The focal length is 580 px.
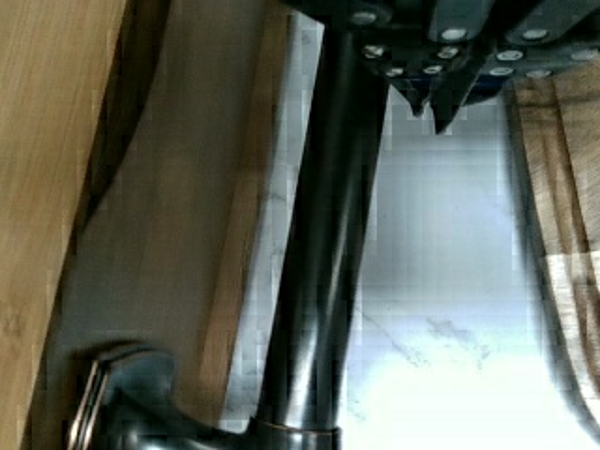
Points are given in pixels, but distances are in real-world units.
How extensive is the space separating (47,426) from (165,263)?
0.06m

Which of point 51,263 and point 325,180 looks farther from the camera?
point 325,180

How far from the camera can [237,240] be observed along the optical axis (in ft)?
0.75

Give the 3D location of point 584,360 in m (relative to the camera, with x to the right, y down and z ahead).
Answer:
(0.097, 0.047, 0.196)

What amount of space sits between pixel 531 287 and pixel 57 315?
164mm

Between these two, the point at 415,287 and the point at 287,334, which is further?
the point at 415,287

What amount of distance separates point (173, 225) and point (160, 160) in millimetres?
24

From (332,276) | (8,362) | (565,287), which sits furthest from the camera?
(565,287)

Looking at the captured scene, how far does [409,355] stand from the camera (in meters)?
0.22

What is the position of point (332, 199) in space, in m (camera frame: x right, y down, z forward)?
(0.008, -0.006, 0.147)

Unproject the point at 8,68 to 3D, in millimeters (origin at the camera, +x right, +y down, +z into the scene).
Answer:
(-60, -32, 122)

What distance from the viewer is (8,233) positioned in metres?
0.12

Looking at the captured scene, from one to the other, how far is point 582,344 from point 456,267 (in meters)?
0.05

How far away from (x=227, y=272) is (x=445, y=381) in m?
0.09

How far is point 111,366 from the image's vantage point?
14.3 centimetres

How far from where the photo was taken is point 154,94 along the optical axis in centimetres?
14.6

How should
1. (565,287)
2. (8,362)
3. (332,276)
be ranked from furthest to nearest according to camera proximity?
1. (565,287)
2. (332,276)
3. (8,362)

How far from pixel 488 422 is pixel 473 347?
0.03m

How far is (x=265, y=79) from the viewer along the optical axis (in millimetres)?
232

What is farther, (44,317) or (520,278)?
(520,278)

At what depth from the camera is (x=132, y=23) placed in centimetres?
12.7

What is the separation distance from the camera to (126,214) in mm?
142

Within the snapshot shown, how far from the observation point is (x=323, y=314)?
0.15 meters
